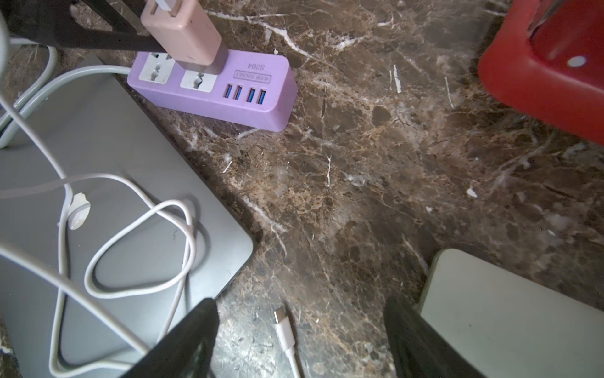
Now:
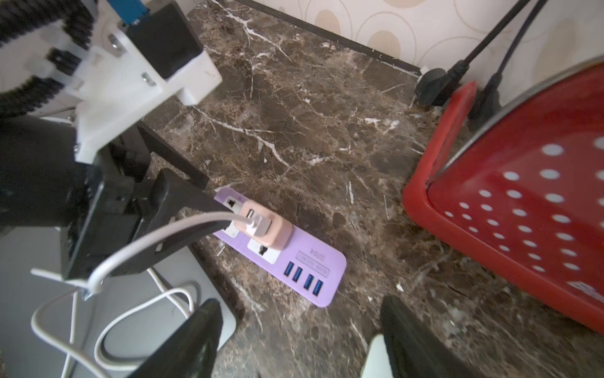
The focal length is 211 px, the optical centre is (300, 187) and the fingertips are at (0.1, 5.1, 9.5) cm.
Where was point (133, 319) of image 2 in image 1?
[125, 245]
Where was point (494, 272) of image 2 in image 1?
out of view
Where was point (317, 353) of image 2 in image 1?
[360, 277]
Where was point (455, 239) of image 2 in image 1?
[577, 104]
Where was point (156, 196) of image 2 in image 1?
out of view
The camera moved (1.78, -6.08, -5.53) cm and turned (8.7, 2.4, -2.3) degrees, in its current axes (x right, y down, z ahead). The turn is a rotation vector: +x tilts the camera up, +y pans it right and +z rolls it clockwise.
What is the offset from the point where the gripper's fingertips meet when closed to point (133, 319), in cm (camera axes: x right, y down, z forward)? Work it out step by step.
Match in image 1: (125, 245)
Lens distortion: small, but non-square pixels can throw off triangulation
Estimated depth ≈ 22.0 cm
Right of the camera ≈ -17.5 cm
Down from the camera ≈ 12.9 cm
From the fingertips = (right, down, depth) - fingertips = (-17.5, 12.9, 22.0) - (0.1, 5.1, 9.5) = (-17.6, 7.8, 12.5) cm
Between the fingers? no
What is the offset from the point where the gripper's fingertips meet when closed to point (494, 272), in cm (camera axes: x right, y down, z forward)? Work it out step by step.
Match in image 1: out of view, so can't triangulate
Estimated depth ≈ 18.9 cm
Right of the camera ≈ 17.4 cm
Down from the camera ≈ 7.1 cm
From the fingertips = (right, down, depth) - fingertips = (17.4, 7.1, 18.9) - (0.1, 5.1, 9.5) = (17.3, 2.0, 9.4) cm
Between the fingers? no
